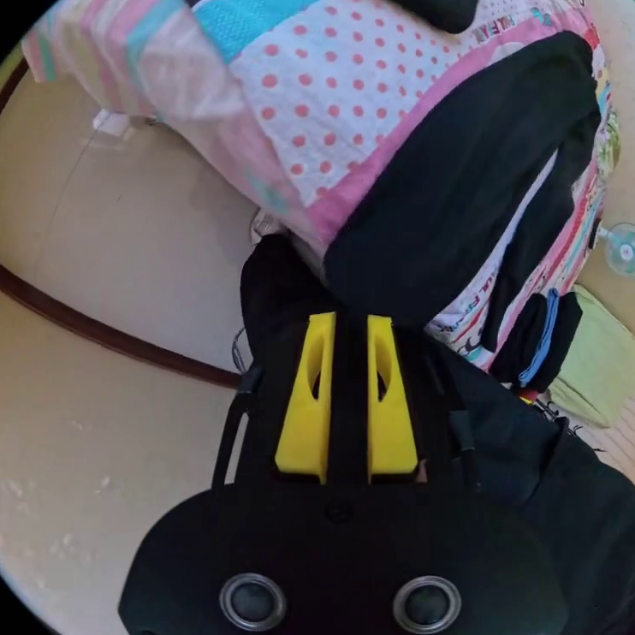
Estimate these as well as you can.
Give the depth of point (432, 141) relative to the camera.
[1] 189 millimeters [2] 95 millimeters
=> 1
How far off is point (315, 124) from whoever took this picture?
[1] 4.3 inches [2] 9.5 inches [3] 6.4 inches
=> 3
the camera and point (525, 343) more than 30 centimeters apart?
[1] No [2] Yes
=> 2
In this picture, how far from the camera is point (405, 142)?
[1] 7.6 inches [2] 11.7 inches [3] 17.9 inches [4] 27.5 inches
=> 1
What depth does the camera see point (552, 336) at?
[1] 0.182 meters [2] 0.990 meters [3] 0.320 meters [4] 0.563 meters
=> 4
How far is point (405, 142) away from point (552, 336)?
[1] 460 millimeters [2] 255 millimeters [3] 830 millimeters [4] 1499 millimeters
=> 3
